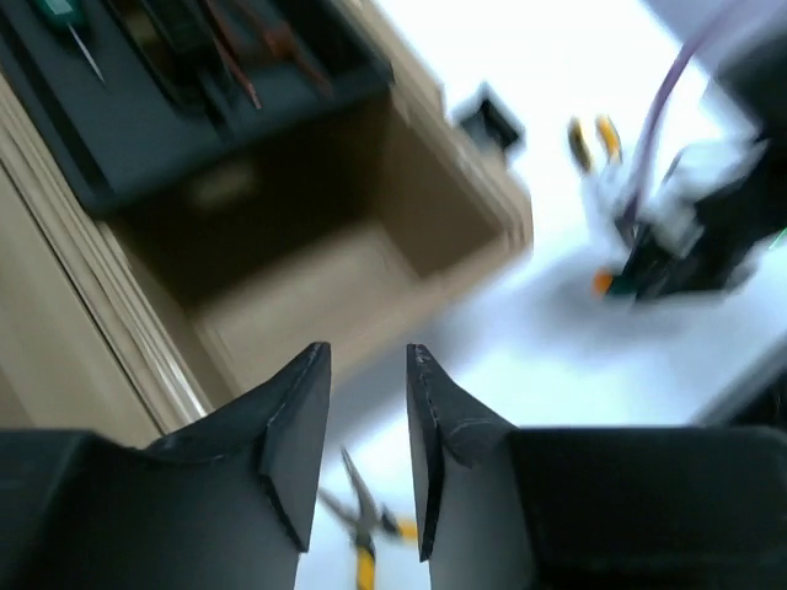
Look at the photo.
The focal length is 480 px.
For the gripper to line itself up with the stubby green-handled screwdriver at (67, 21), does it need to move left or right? Left
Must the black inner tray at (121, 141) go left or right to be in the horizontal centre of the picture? Right
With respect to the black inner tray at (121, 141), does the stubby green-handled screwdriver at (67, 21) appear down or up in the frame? Up
